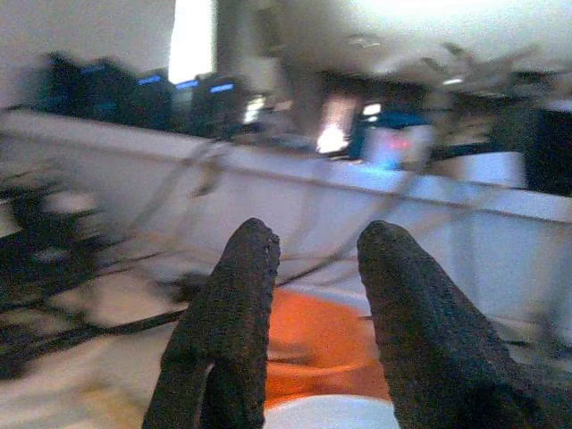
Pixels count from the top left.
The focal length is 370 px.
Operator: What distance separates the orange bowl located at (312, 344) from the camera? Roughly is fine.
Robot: 0.40 m
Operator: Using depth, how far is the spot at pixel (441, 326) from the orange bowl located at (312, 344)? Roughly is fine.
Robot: 0.36 m
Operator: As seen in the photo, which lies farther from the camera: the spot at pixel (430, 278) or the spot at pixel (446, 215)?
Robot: The spot at pixel (446, 215)
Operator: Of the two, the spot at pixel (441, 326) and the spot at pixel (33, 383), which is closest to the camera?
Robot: The spot at pixel (441, 326)
